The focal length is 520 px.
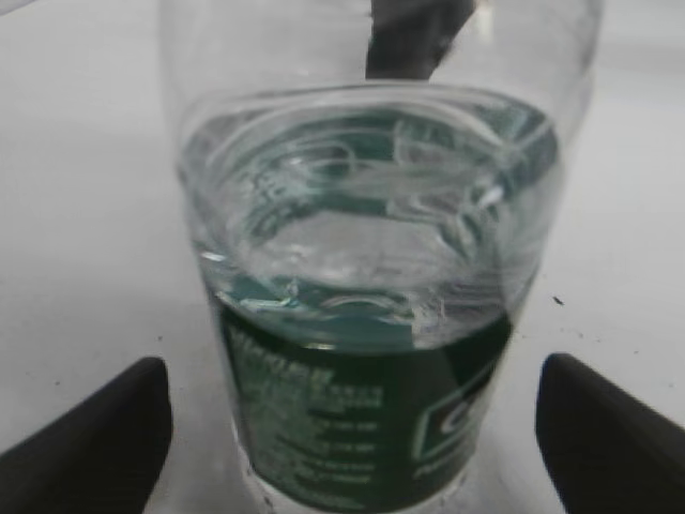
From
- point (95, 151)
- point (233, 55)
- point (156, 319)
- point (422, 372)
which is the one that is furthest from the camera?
point (233, 55)

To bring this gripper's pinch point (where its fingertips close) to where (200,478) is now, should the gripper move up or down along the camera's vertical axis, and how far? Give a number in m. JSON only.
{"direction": "down", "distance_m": 0.023}

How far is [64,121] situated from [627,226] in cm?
25.8

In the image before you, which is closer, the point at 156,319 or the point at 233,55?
the point at 156,319

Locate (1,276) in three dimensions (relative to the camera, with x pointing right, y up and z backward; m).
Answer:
(-0.118, -0.013, -0.184)

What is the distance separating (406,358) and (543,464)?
80 mm

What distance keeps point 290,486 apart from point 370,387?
0.04m

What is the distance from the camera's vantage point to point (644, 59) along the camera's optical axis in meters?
0.30

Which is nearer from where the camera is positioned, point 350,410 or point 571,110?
point 350,410

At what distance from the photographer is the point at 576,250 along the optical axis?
7.25 inches

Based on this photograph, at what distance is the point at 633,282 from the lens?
17.2cm

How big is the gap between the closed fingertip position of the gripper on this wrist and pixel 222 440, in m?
0.04

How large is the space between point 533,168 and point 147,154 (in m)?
0.17

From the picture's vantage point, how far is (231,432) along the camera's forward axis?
0.14 meters

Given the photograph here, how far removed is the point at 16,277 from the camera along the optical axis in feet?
0.60

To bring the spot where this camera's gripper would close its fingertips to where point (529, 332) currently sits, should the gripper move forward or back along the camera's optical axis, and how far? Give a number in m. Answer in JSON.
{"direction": "forward", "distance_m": 0.038}

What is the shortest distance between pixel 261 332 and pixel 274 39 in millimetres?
300

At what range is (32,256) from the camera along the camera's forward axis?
0.19 m

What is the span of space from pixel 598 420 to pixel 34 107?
0.29 m

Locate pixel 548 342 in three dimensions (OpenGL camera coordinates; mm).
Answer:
(60, -30, -155)

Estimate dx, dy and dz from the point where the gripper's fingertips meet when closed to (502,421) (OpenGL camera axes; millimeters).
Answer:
(39, -12, -18)

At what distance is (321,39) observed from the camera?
1.099 ft

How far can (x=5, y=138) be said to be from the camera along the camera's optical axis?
0.834 ft

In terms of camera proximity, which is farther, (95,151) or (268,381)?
(95,151)

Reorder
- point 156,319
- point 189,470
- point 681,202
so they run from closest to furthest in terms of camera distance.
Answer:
point 189,470
point 156,319
point 681,202

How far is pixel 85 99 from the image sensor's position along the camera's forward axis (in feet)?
0.93

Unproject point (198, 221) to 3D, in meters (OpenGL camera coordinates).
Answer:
(-0.055, 0.007, -0.202)
